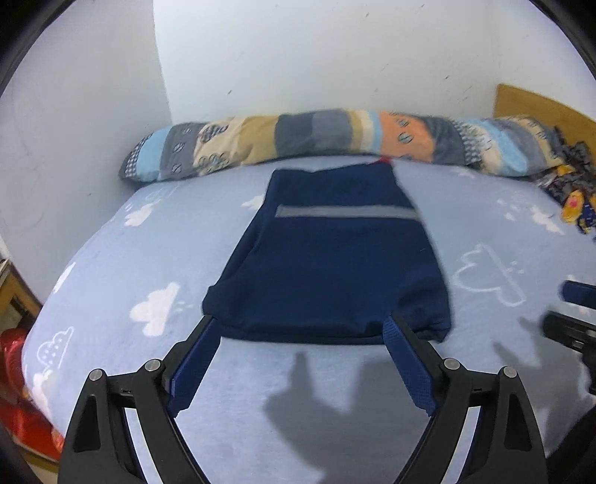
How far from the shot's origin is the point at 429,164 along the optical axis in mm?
576

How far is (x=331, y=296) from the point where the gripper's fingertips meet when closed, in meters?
0.117

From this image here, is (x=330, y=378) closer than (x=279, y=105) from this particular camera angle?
Yes

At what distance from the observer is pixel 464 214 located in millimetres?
361

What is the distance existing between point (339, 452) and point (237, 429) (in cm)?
8.5

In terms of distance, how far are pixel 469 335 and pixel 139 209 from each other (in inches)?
29.81

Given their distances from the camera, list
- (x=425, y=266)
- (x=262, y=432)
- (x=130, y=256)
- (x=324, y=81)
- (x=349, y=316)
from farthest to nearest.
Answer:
(x=324, y=81)
(x=130, y=256)
(x=425, y=266)
(x=349, y=316)
(x=262, y=432)

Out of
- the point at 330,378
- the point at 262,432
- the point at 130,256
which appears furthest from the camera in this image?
the point at 130,256

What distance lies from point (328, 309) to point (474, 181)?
22.42 inches

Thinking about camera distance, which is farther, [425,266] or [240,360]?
[425,266]

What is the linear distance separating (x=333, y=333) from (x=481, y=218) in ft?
1.221

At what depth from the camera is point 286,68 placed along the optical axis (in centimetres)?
83.4

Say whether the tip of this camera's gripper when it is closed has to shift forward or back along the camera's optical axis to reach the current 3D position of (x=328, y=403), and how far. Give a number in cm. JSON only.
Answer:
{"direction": "forward", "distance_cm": 3.0}

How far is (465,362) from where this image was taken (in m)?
0.166

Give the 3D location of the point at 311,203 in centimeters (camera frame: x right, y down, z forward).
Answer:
(1.6, -7.1, 33.0)

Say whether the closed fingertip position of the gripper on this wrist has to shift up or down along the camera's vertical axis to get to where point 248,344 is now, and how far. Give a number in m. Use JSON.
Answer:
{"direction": "down", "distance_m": 0.055}

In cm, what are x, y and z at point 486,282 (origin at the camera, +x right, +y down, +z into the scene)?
(24.5, 3.9, 23.5)

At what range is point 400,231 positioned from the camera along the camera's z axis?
0.993 feet

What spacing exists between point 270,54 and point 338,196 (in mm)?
968

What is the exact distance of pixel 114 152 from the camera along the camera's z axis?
0.584 meters

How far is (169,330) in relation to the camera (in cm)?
23.9

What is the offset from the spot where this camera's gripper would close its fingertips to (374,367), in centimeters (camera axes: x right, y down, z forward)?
(6.5, 6.4, 4.9)

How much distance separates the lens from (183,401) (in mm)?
61

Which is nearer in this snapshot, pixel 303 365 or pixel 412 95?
pixel 303 365

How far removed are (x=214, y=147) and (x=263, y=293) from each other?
569mm

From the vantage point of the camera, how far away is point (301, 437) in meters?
0.139

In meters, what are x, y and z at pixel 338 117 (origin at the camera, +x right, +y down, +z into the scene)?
(0.111, -0.396, 0.595)
